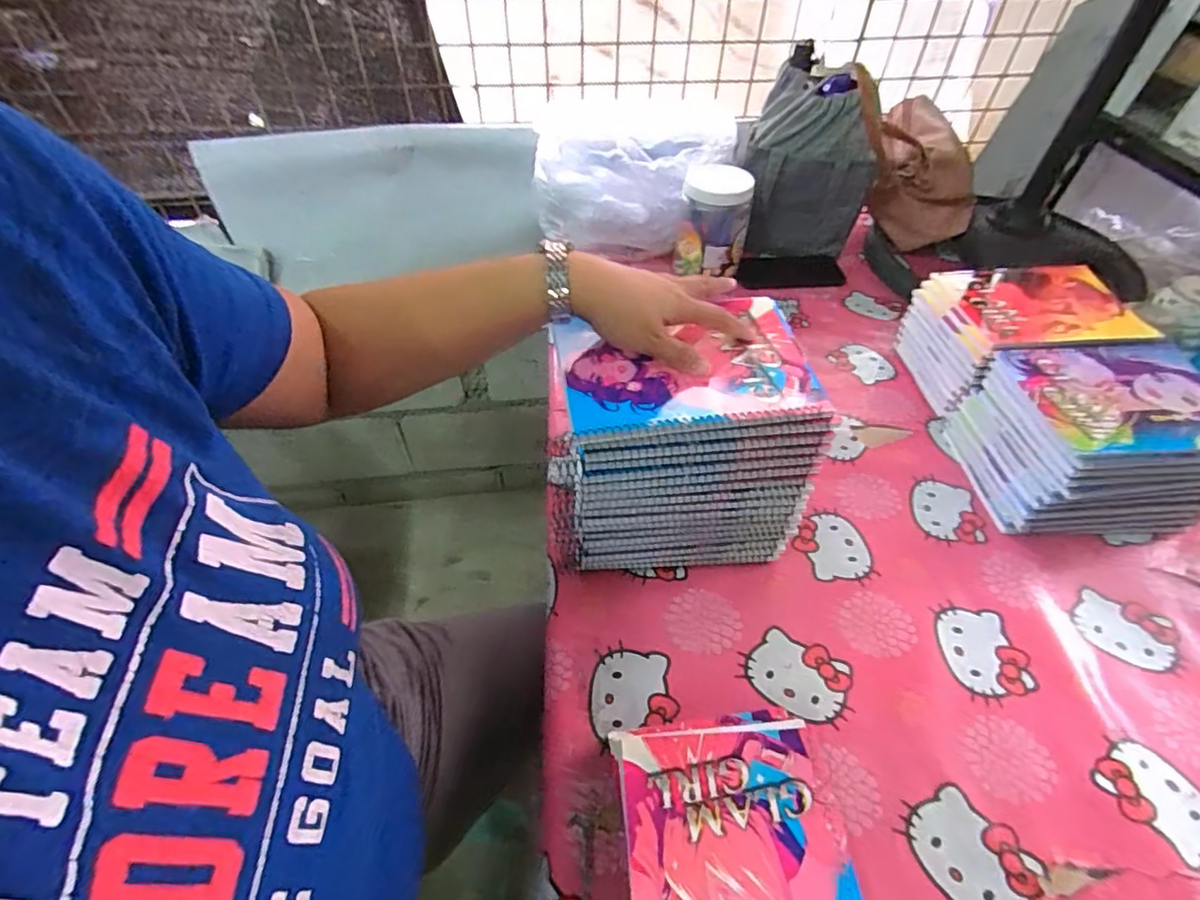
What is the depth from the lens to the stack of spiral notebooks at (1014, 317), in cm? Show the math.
Edge pixels: (897, 351), (1161, 334)
Real span across the view ≈ 33.1 cm
Apparent span = sqrt((1161 - 897)^2 + (351 - 334)^2) = 265 px
Focal length ≈ 560 px
Distance from the camera = focal length * real span / apparent span = 560 * 33.1 / 265 = 69.9 cm
